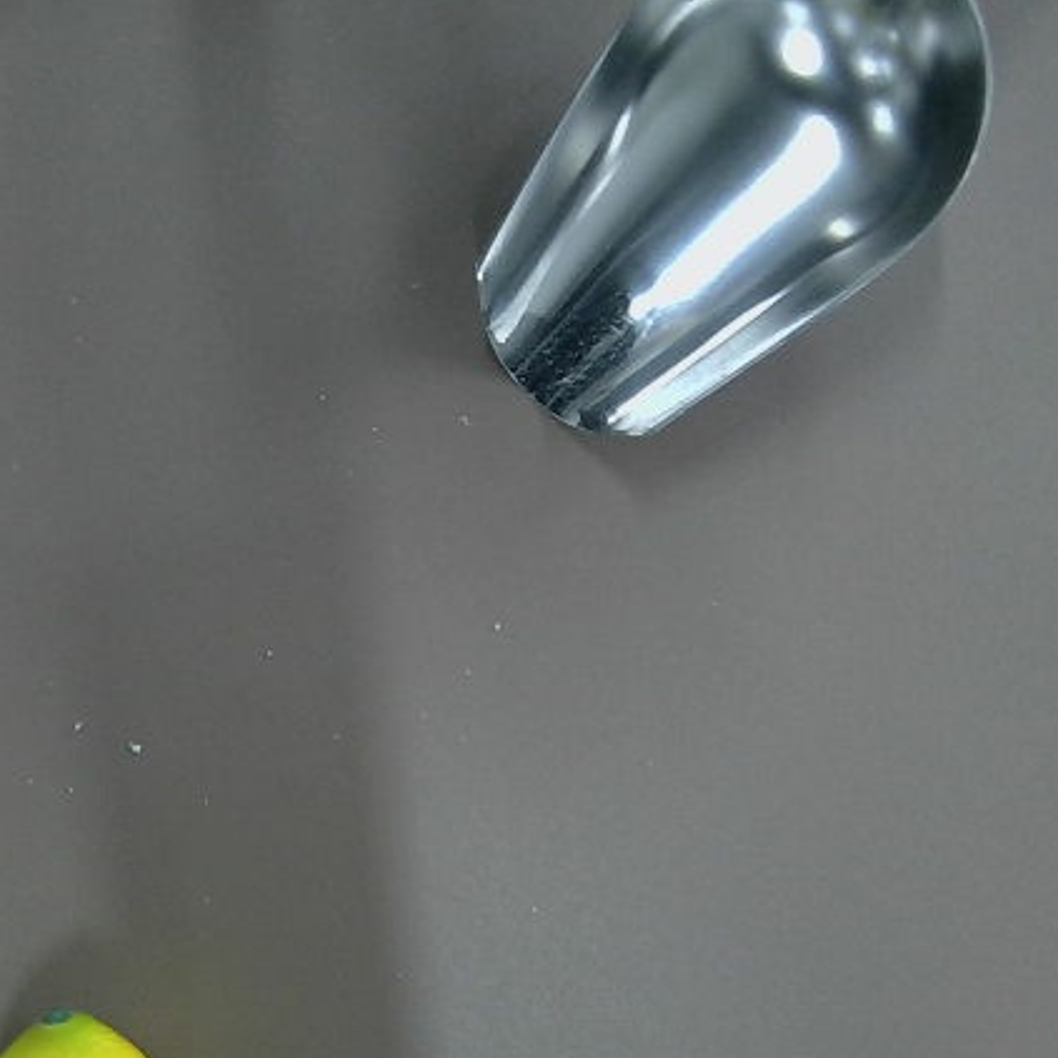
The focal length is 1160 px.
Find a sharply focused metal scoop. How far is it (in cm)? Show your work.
Position in the image: (764, 141)
Edge pixels: (585, 86), (871, 274)
Apparent size = √((871 - 585)² + (274 - 86)²) = 342 px
Real size ≈ 9.2 cm
Depth = focal length × real size / apparent size = 1160 × 9.2 / 342 = 31.2 cm
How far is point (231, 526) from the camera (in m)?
0.36
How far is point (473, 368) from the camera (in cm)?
34.8
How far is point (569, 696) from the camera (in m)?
0.35
